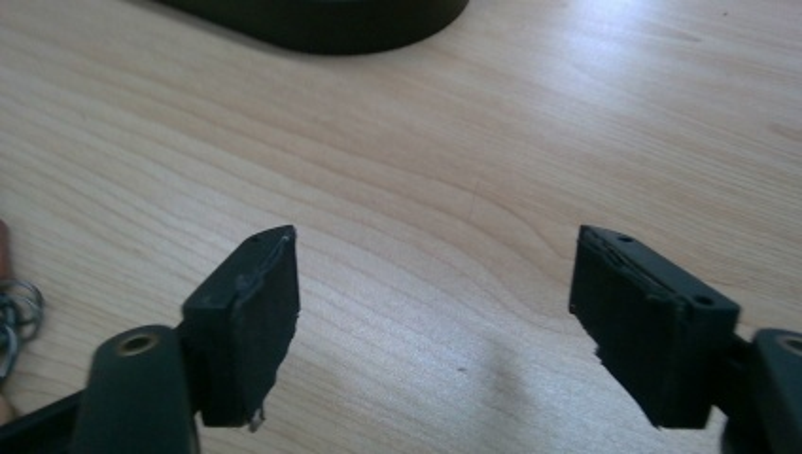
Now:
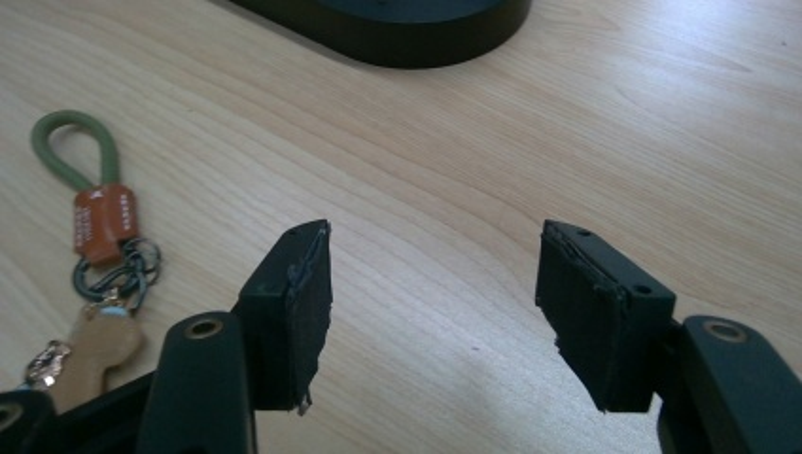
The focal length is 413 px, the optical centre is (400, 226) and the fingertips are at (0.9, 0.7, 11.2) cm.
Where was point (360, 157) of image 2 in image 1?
[299, 157]
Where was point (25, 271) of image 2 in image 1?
out of view
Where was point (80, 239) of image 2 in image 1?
out of view
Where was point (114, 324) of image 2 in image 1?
out of view
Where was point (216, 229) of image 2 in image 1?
[121, 258]
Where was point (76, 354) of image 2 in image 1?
out of view
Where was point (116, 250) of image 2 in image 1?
out of view
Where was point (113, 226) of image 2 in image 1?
out of view
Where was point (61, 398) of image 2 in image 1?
out of view
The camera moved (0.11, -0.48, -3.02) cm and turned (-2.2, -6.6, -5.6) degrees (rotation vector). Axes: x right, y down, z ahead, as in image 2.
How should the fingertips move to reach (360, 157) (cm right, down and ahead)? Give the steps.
Same point in image 1: (299, 157)
Lens distortion: small
With the camera's turn undone = (299, 157) rotated by (2.2, 6.6, 5.6) degrees = (355, 135)
Shift in y = 135 − 157 = -22 px
Pixels from centre = 135 − 226 = -91 px
Depth = (focal length × move down − pixels from centre × move ahead) / shift = (413 × (-0.48) − (-91) × (-3.02)) / (-22) = (-198.24 − 274.82) / (-22) = -473.06 / (-22) = 21.5 cm
Right of the camera = (x − centre x) × depth / focal length = (360 − 400) × 21.5 / 413 = -2.1 cm
Down from the camera = (y − centre y) × depth / focal length = (157 − 226) × 21.5 / 413 = -3.6 cm
Offset = (right, down, depth) − fingertips = (-2.1, -3.6, 21.5) − (0.9, 0.7, 11.2) = (-3.0, -4.3, 10.3) cm
Between the fingers? no
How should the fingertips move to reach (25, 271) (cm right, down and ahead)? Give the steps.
Same point in image 1: out of view, so can't triangulate
Depth by eye ≈ 18.5 cm
Right of the camera ≈ -17.0 cm
Down from the camera ≈ 2.0 cm
Offset = (right, down, depth) − fingertips = (-17.0, 2.0, 18.5) − (0.9, 0.7, 11.2) = (-17.9, 1.3, 7.3) cm
Between the fingers? no
